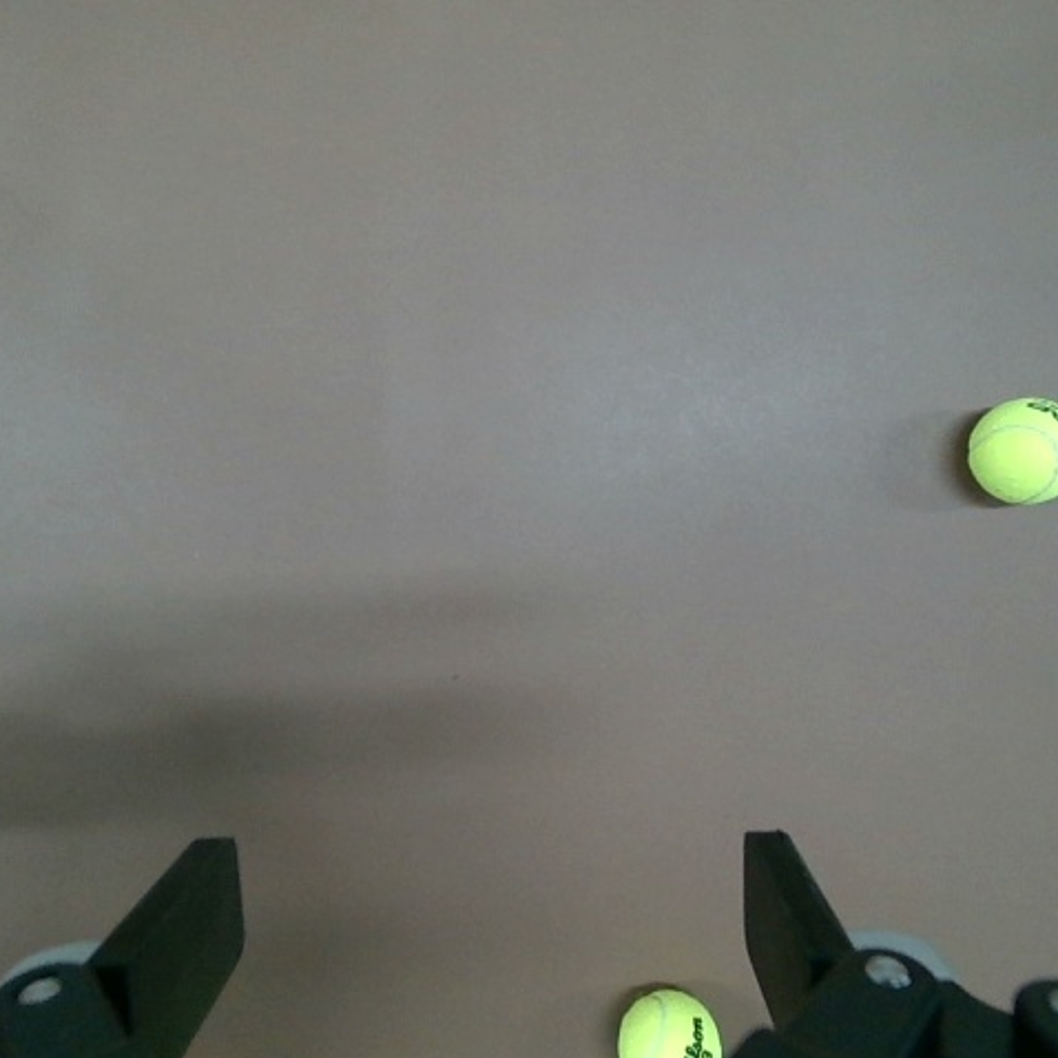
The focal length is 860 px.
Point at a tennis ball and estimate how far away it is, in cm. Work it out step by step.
Location: (1028, 448)
Edge pixels: (1028, 399), (1028, 503)
Apparent span = 503 - 399 = 104 px
Physical span ~ 6.4 cm
Distance = focal length * physical span / apparent span = 860 * 6.4 / 104 = 52.9 cm
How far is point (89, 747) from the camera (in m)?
0.592
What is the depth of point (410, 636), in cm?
58.4
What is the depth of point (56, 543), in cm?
58.2
